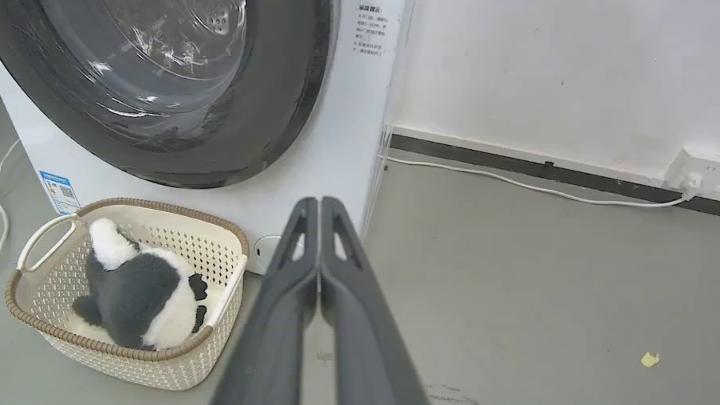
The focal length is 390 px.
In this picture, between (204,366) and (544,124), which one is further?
(544,124)

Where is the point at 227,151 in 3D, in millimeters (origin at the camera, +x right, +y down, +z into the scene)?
(-162, -62, 459)

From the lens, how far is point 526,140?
100.8 cm

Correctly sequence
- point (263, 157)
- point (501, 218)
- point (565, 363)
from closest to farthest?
point (263, 157), point (565, 363), point (501, 218)

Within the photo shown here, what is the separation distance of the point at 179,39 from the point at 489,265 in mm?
692

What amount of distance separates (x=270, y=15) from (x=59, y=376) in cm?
59.2

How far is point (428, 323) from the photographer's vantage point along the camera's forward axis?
706mm

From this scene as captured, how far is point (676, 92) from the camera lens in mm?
879

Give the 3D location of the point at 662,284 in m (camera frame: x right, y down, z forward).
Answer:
(0.596, 0.161, 0.843)

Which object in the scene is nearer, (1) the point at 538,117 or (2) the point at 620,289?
(2) the point at 620,289

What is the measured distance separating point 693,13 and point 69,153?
3.828 ft

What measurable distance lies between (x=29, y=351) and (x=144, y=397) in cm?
20.9

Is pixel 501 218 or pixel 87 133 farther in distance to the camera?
pixel 501 218

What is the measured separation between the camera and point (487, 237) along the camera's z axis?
0.884m

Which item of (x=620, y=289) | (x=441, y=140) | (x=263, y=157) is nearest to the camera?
(x=263, y=157)

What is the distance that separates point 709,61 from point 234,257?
3.269ft

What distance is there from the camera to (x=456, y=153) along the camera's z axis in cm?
106.0

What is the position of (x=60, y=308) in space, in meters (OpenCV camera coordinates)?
(-0.466, 0.167, 0.558)

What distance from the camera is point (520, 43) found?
868 mm

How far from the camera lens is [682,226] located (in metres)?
0.987

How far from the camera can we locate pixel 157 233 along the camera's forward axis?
628mm

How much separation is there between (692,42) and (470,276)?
635 mm

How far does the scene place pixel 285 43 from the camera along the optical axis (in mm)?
366
